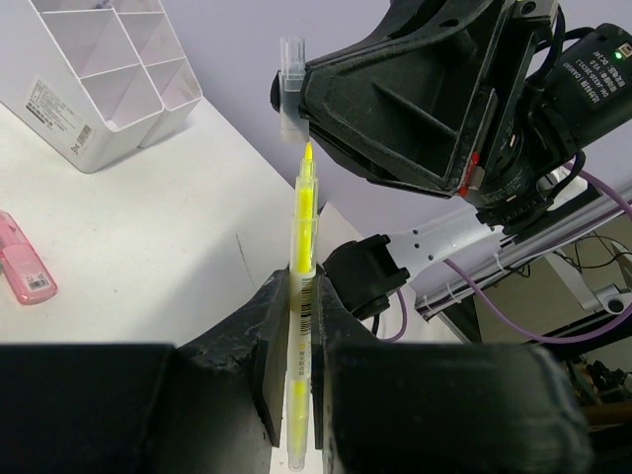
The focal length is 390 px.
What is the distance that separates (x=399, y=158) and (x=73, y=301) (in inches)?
11.93

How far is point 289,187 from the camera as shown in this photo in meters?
0.699

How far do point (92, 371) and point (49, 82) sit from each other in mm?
418

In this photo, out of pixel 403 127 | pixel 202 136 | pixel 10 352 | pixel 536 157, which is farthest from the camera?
pixel 202 136

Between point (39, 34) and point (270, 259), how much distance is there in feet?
1.127

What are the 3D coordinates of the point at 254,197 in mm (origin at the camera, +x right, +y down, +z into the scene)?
(-96, -66, 601)

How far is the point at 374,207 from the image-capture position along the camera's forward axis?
747mm

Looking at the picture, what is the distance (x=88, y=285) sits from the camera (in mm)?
339

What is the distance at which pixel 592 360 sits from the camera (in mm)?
3382

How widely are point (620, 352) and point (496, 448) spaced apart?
4.273 meters

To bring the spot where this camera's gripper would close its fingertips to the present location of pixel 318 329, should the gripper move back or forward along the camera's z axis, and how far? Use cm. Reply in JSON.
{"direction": "back", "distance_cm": 5.8}

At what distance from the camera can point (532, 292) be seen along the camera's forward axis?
3.028 m

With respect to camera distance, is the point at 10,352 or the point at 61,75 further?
the point at 61,75

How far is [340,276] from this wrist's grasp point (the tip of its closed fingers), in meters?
0.296

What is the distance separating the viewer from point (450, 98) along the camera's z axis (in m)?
0.169

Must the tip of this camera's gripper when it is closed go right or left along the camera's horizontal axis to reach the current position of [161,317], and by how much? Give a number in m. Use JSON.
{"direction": "left", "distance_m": 0.144}

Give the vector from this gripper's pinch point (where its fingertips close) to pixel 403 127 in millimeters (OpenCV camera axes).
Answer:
(42, -63, 10)

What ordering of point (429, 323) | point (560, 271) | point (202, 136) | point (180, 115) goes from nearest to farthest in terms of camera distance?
point (180, 115), point (202, 136), point (560, 271), point (429, 323)

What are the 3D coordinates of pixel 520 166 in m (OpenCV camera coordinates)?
(0.128, -0.046, 0.241)

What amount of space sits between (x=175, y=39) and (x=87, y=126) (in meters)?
0.193

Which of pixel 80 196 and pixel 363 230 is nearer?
pixel 80 196

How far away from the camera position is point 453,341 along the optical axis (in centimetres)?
85.3

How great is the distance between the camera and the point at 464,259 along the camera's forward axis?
2.429 ft

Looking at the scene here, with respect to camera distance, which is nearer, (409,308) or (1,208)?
(1,208)

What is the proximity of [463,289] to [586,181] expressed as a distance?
0.344 m

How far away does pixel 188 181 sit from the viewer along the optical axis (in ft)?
1.682

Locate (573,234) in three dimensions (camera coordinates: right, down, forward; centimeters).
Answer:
(42.7, -1.0, 63.7)
